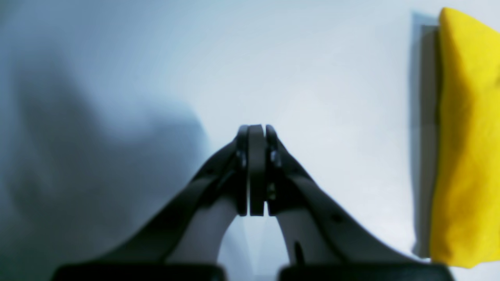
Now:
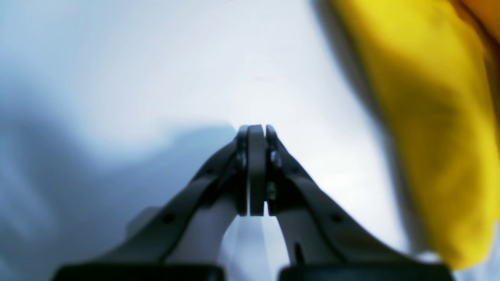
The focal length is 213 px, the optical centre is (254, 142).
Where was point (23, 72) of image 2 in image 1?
[282, 61]
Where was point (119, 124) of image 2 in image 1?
[336, 108]
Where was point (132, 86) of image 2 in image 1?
[351, 85]
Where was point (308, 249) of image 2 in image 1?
on the gripper
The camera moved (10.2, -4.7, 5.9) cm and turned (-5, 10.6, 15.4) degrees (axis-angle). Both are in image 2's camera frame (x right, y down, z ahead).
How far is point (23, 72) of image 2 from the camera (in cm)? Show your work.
Match in image 1: (282, 61)
Lens distortion: too large to triangulate
Depth by eye ≈ 11.9 cm
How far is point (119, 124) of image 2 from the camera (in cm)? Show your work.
Match in image 1: (336, 108)
Lens distortion: small
Corrected for the turn = (336, 108) rotated by (5, -10.6, -15.4) degrees = (281, 76)
Shift in x = 281 - 119 = 162 px
Pixels from centre = 281 - 254 = 27 px
Depth = (focal length · move right - pixels from centre · move ahead) / shift = (213 · 10.2 - 27 · 5.9) / 162 = (2172.6 - 159.3) / 162 = 2013.3 / 162 = 12.4 cm
